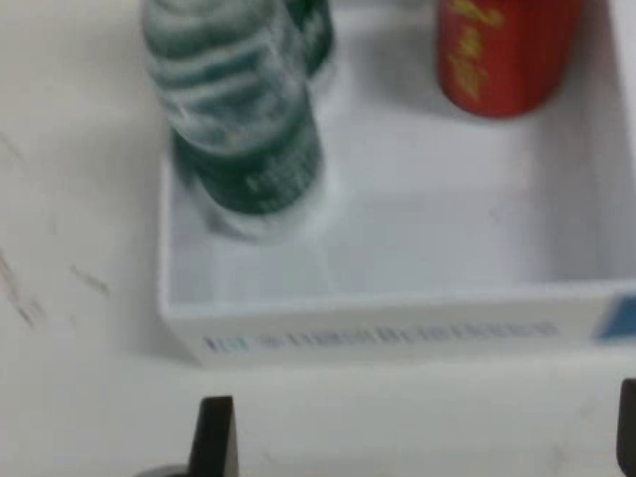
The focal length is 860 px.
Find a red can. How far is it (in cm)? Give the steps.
Position in the image: (504, 45)
Edges: (437, 45), (572, 45)
Apparent span = 572 - 437 = 135 px
True span: about 6.0 cm
Depth = focal length * true span / apparent span = 860 * 6.0 / 135 = 38.2 cm
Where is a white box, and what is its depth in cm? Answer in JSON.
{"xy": [397, 331], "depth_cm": 37.0}
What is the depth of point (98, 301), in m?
0.447
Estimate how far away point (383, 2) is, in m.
0.469
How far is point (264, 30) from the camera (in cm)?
30.8
